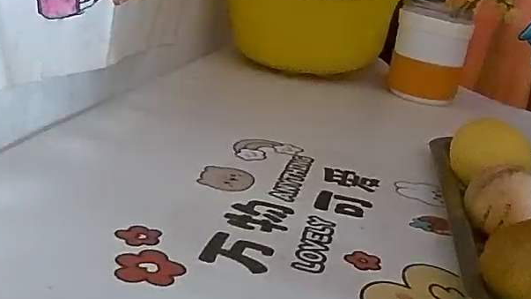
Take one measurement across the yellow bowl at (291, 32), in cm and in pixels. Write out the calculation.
Physical size ≈ 16.7 cm
Opposite edges: (229, 13), (386, 32)
Size in pixels = √((386 - 229)² + (32 - 13)²) = 158 px
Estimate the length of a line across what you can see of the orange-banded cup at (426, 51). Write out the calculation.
Physical size ≈ 7.4 cm
Opposite edges: (396, 45), (464, 60)
Size in pixels = √((464 - 396)² + (60 - 45)²) = 70 px
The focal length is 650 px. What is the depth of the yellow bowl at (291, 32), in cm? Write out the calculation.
Depth = focal length × physical size / size in pixels = 650 × 16.7 / 158 = 68.7 cm
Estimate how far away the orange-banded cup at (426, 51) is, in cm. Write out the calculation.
Depth = focal length × physical size / size in pixels = 650 × 7.4 / 70 = 68.7 cm
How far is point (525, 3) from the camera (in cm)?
93.8
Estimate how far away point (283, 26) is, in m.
0.632
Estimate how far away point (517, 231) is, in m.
0.281
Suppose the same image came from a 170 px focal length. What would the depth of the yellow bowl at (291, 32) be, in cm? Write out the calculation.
Depth = focal length × physical size / size in pixels = 170 × 16.7 / 158 = 18.0 cm
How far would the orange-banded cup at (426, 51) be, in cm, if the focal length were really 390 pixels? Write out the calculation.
Depth = focal length × physical size / size in pixels = 390 × 7.4 / 70 = 41.2 cm
